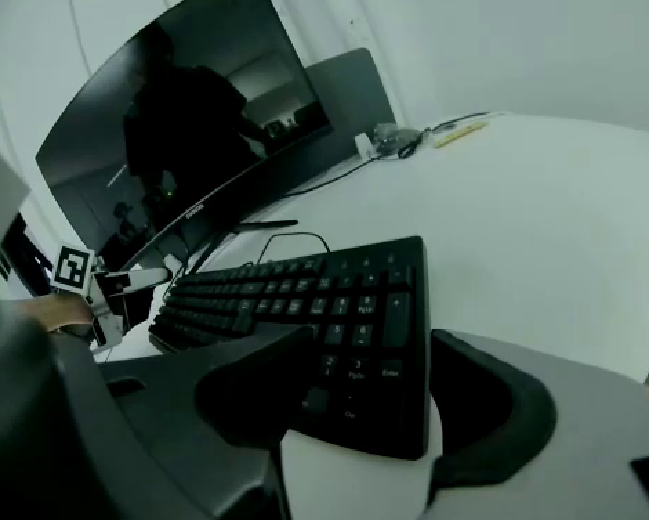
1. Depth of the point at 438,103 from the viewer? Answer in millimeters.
about 459 mm
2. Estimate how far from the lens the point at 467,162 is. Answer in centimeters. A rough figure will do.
about 24 cm
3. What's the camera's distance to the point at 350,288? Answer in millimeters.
about 118 mm
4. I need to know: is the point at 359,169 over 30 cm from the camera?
yes
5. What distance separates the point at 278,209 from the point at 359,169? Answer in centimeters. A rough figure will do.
about 20 cm
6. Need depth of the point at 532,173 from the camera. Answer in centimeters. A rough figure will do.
about 16 cm
